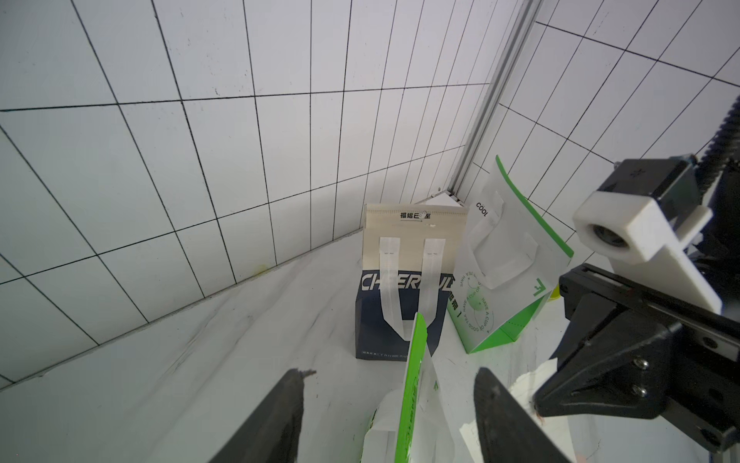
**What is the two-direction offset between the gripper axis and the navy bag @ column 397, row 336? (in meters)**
right: 0.021 m, down: 0.202 m

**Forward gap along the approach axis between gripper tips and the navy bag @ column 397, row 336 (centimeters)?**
20.5 cm

